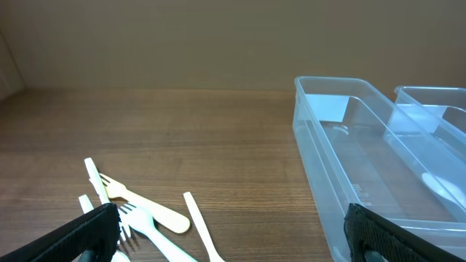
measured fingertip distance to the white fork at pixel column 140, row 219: 21.1 centimeters.
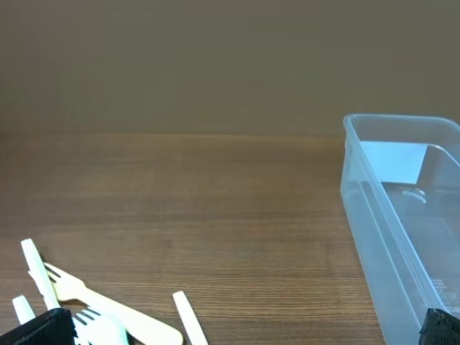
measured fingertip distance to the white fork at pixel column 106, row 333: 21.1 centimeters.
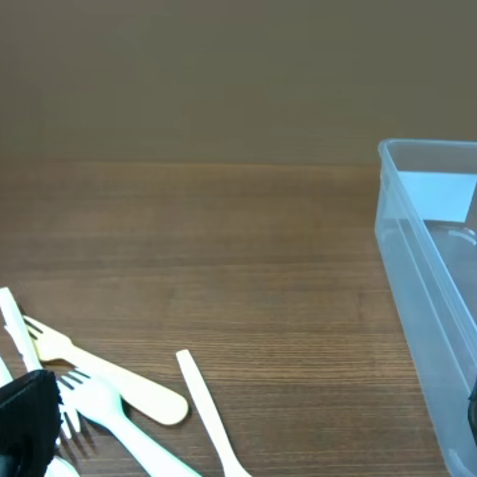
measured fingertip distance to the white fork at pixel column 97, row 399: 21.2 centimeters.
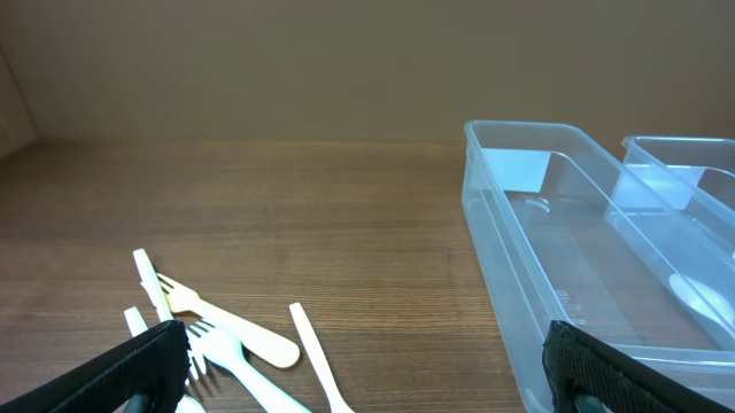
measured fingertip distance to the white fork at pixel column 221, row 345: 21.2 centimeters.
